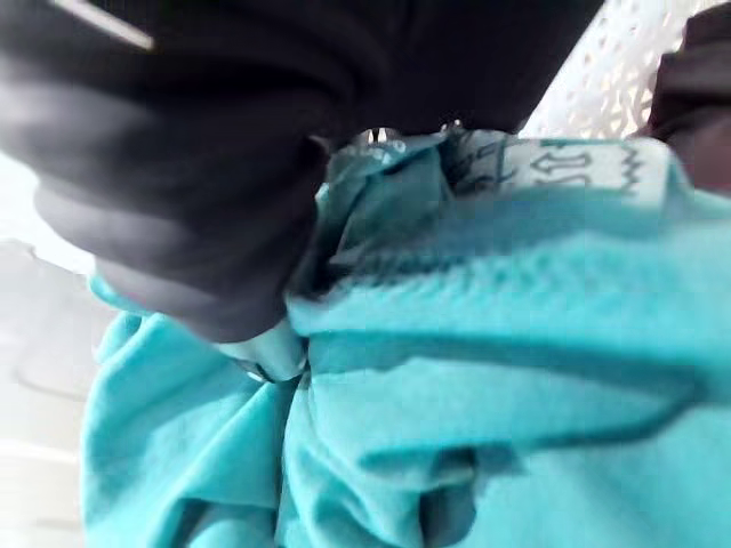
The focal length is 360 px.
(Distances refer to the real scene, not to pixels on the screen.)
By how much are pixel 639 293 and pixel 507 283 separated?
0.022 meters

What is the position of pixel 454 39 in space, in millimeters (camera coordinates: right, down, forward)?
(19, -46, 66)

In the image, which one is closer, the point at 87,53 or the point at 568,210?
the point at 87,53

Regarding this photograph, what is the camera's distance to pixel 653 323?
62mm

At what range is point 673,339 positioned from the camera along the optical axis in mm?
61

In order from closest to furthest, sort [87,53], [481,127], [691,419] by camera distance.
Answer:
1. [87,53]
2. [691,419]
3. [481,127]

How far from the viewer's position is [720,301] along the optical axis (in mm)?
61

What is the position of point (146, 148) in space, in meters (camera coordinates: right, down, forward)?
(-0.026, -0.018, 0.046)

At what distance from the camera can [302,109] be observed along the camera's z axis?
56 millimetres

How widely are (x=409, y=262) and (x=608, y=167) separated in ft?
0.153

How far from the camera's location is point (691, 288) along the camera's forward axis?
6.3cm

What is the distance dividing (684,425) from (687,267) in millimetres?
27

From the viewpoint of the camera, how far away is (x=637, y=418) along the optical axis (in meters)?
0.063

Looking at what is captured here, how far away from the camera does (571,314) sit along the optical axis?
65 millimetres

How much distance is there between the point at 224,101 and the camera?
0.048 m

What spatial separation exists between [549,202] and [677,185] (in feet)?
0.073

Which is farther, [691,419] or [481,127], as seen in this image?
[481,127]

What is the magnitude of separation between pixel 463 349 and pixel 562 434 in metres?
0.022

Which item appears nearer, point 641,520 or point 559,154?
point 641,520

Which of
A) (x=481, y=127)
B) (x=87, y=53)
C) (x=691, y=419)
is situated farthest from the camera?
(x=481, y=127)

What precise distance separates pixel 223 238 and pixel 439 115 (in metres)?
0.057

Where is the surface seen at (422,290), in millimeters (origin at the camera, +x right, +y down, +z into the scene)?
(15, 0, 72)

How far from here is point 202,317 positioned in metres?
0.072
